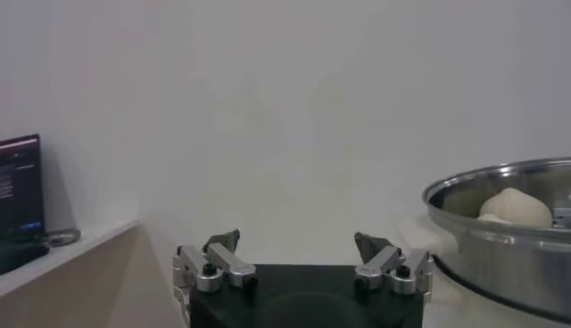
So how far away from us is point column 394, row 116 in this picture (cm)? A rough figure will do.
65 cm

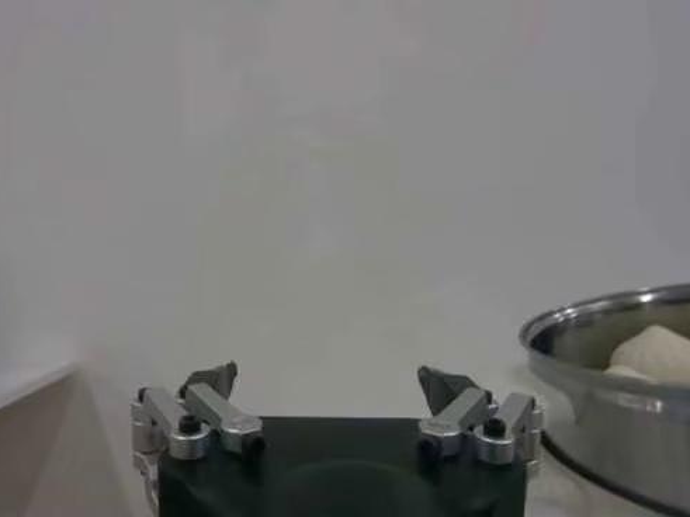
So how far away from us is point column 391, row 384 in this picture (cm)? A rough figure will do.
70 cm

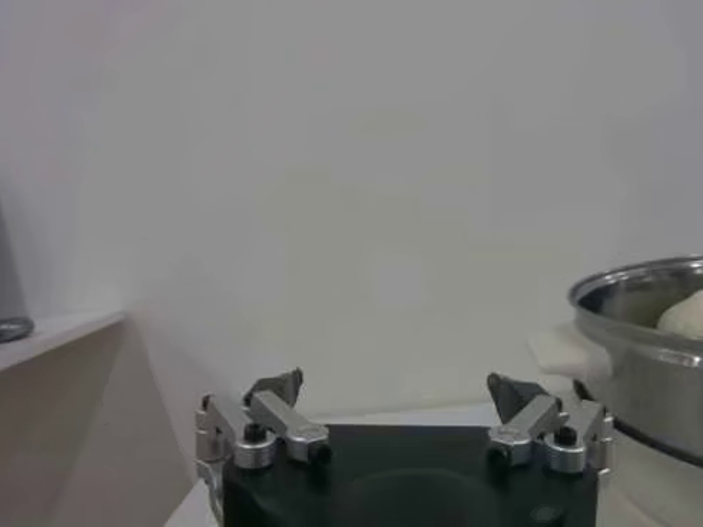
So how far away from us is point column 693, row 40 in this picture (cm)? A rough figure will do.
60 cm

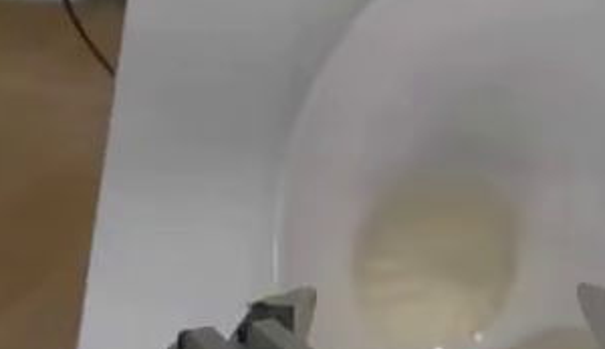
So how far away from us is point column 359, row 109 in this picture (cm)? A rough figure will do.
32 cm

